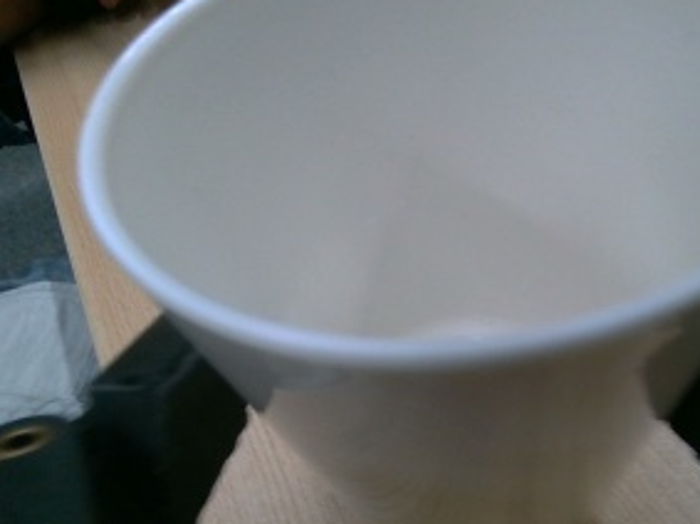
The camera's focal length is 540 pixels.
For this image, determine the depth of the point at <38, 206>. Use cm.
118.7 centimeters

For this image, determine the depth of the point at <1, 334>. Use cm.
29.0 centimeters

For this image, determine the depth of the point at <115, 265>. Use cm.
19.2 centimeters

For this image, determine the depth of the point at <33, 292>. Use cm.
30.4 centimeters

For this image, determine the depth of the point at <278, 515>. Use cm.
12.8 centimeters

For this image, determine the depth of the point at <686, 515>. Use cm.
10.9 centimeters

